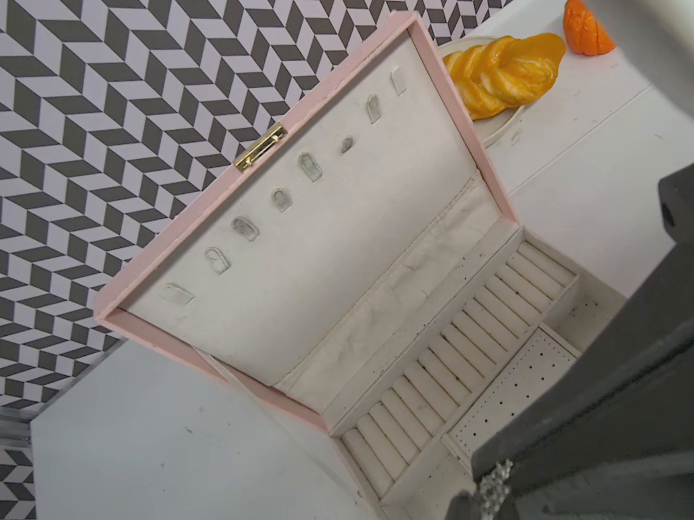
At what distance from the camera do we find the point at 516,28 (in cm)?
54.4

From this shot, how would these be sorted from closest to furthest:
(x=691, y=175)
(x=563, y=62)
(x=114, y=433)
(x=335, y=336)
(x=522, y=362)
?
(x=691, y=175), (x=522, y=362), (x=335, y=336), (x=563, y=62), (x=114, y=433)

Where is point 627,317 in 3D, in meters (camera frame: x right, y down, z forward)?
(0.064, 0.012, 0.081)

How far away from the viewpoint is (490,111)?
47.7cm

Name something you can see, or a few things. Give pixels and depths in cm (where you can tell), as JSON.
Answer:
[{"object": "perforated panel", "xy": [522, 390]}, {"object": "gold clasp", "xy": [258, 146], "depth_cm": 25.4}]

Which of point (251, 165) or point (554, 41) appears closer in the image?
point (251, 165)

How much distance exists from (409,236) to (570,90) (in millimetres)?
302

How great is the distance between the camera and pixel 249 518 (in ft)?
1.37

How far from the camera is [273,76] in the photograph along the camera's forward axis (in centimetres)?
55.3

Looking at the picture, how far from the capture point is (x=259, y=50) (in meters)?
0.53

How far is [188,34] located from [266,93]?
9.6cm

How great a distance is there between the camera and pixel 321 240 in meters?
0.30

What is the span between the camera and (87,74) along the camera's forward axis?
49.3cm

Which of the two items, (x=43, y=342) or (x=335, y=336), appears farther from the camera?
(x=43, y=342)

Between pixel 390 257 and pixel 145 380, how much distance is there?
15.61 inches

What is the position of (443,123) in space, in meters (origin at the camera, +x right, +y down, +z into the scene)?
(0.074, -0.095, 0.300)

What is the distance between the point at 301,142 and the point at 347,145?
0.107 feet

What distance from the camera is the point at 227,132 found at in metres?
0.57
